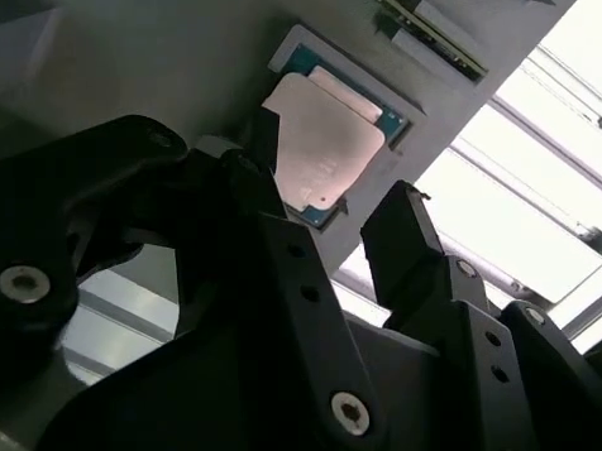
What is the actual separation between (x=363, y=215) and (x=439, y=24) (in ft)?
0.274

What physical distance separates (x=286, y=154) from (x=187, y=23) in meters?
0.057

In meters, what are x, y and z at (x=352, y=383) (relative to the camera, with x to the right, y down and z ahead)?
(0.007, 0.021, 0.068)

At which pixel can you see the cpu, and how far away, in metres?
(323,134), 0.173 metres

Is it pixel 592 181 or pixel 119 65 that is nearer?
pixel 119 65

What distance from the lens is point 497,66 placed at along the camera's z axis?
0.175 metres

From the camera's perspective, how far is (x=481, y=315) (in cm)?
9.9

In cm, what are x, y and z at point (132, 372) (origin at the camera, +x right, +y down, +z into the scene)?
(-2.2, 1.9, 6.6)

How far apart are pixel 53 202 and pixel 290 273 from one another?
0.127 ft

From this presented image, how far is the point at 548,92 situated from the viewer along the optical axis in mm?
188

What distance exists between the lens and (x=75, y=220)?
0.278ft

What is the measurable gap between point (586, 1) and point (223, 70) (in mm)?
131

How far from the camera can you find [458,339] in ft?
0.303

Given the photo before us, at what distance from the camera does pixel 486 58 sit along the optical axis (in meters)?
0.173

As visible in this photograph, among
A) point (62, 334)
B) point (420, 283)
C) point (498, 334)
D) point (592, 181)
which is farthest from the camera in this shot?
point (592, 181)

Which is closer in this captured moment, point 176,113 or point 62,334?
point 62,334

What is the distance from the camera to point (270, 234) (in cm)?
8.8

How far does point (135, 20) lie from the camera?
167mm
